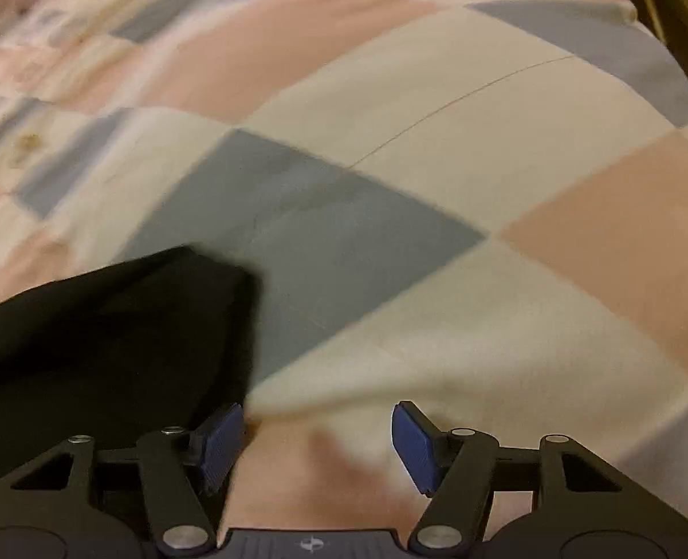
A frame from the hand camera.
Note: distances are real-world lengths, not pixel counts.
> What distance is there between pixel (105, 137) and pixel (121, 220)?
approx. 0.113 metres
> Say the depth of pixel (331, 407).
approx. 0.190 metres
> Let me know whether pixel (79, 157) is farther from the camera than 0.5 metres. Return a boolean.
false
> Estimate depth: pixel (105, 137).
approx. 0.310 metres
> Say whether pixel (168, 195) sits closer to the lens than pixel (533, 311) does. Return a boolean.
false
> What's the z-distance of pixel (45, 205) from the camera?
approx. 0.336 metres
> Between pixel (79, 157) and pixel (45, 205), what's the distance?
approx. 0.058 metres
